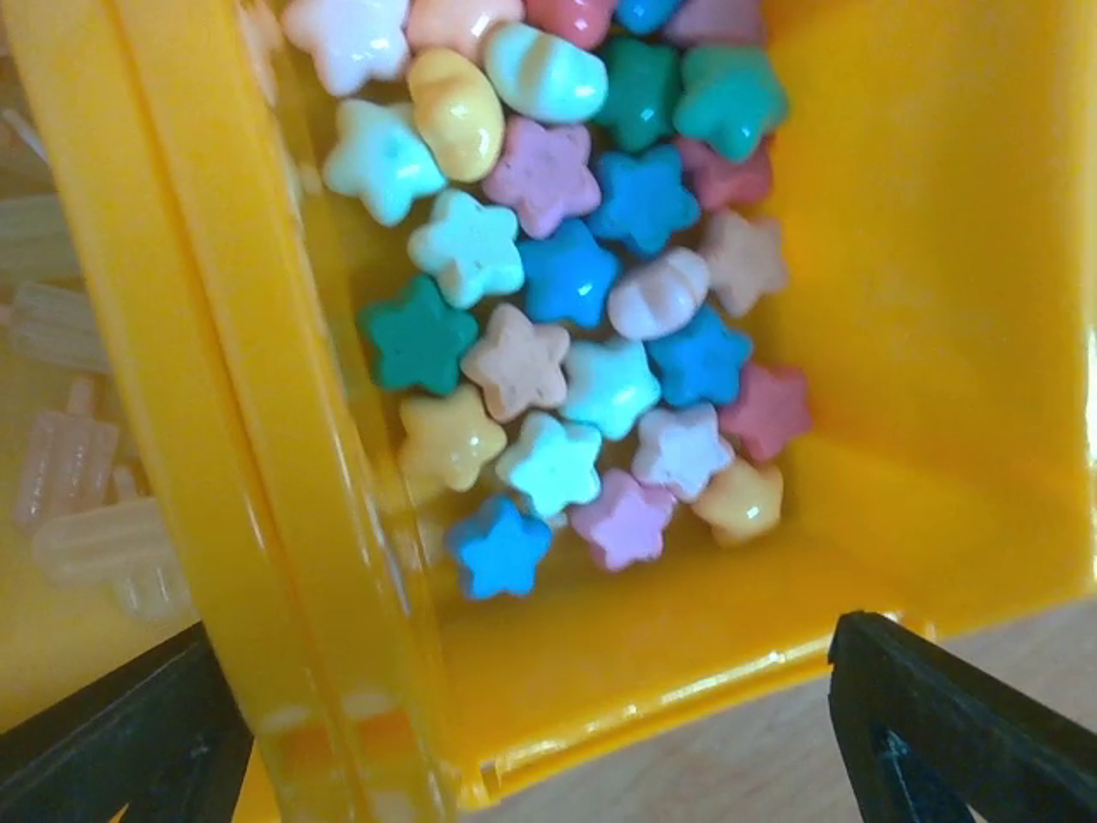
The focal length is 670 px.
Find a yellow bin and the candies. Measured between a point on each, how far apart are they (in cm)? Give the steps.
Yellow bin: at (926, 223), depth ≈ 12.1 cm
Candies: at (575, 292), depth ≈ 13.8 cm
Gap in the image plane ≈ 6.4 cm
Depth gap = 13.8 - 12.1 = 1.7 cm
Total distance = √(gap in the image plane² + depth gap²) = √(6.4² + 1.7²) = 6.6 cm
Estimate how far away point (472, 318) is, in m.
0.138
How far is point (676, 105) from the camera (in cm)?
13.7
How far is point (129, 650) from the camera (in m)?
0.146
